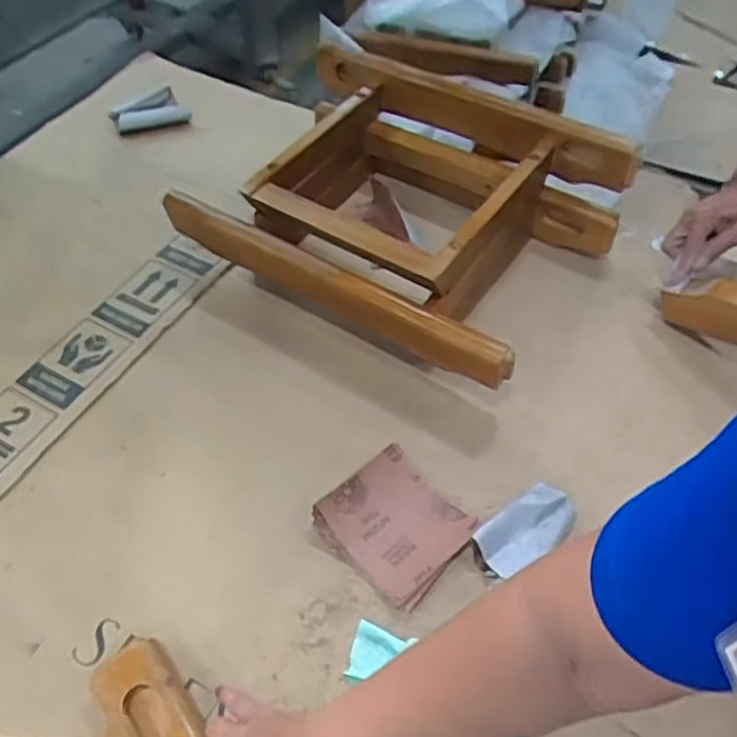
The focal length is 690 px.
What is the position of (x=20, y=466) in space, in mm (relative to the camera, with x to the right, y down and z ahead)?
(-392, 111, 779)

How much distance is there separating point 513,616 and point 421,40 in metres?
1.273

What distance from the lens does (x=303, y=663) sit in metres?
0.640

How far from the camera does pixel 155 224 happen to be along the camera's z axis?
103.5cm

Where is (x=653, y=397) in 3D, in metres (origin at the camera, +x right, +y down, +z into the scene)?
(0.326, 0.033, 0.792)

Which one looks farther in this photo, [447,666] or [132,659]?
[132,659]

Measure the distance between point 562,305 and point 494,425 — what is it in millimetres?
195

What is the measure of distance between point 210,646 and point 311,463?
215 millimetres

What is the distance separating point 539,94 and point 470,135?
0.806 m

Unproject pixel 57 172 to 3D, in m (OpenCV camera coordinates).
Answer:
(-0.521, -0.329, 1.158)

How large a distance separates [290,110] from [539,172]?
46.1 centimetres

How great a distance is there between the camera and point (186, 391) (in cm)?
83.4

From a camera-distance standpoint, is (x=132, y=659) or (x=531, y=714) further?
(x=132, y=659)

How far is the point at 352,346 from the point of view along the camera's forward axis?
34.50 inches

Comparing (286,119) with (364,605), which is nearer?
(364,605)

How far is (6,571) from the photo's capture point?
70.5cm

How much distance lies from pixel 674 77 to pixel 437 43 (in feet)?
2.209

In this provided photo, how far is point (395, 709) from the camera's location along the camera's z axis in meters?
0.422

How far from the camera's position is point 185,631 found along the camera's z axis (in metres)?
0.661

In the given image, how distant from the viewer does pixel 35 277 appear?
96.0 cm

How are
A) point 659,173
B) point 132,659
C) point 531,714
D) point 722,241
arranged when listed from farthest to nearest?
point 659,173 → point 722,241 → point 132,659 → point 531,714

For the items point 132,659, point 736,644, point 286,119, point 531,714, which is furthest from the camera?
point 286,119

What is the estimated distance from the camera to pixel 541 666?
0.374 m
